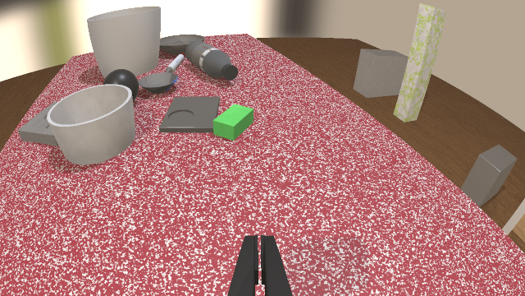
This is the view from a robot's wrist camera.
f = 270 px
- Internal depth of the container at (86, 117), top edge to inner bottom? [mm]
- approximately 55 mm
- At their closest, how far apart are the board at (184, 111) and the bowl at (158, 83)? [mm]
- approximately 31 mm
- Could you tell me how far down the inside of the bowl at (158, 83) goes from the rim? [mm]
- approximately 17 mm
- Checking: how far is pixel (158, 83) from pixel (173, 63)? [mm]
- approximately 95 mm
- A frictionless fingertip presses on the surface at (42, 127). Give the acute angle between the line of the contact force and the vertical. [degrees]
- approximately 1 deg
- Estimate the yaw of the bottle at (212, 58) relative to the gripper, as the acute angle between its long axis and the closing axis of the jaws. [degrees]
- approximately 57 deg
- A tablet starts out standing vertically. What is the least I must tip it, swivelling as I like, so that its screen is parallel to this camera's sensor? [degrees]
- approximately 35 deg
